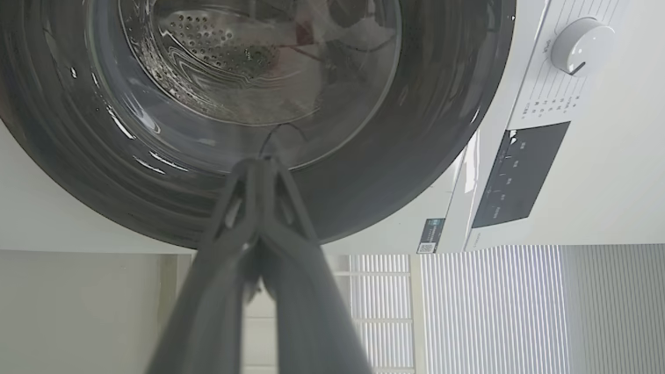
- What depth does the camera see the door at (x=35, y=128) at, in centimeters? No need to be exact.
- 39 centimeters
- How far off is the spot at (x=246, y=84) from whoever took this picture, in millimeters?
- 477 millimeters
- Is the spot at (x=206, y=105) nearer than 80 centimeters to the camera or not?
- yes
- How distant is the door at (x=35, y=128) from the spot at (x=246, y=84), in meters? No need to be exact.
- 0.22 meters
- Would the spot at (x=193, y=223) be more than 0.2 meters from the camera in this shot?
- yes
